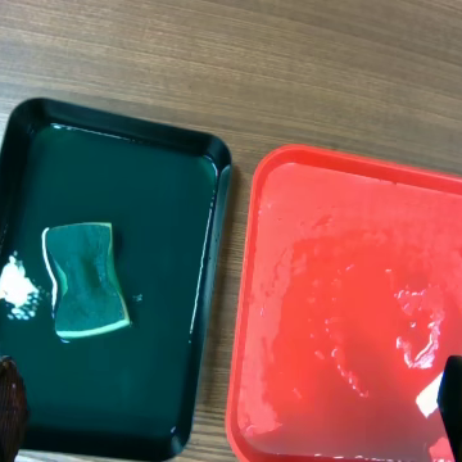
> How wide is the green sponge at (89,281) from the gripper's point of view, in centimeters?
Approximately 5.3 cm
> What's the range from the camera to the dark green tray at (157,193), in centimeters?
Approximately 38.3 cm
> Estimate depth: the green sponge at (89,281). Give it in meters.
Approximately 0.347 m
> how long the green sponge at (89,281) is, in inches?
Approximately 3.7 in
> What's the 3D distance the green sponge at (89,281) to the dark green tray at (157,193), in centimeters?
Approximately 9.9 cm
